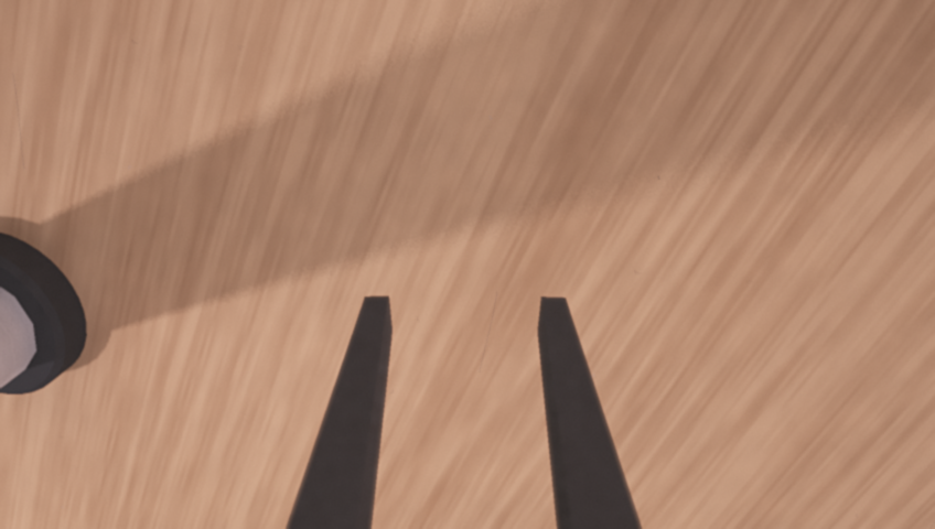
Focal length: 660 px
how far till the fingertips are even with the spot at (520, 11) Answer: To be level with the spot at (520, 11), the gripper must still advance 0.196m.
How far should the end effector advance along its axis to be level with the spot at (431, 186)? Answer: The forward distance from the fingertips along the gripper's axis to the spot at (431, 186) is 0.179m.
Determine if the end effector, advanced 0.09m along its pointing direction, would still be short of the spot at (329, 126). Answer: Yes.
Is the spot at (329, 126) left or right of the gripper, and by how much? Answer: The side-to-side move that centers the gripper on the spot at (329, 126) is 0.061m left.
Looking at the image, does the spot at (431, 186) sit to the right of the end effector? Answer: No.
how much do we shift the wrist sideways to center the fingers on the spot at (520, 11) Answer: The lateral offset of the spot at (520, 11) from the gripper fingertips is 0.021m right.
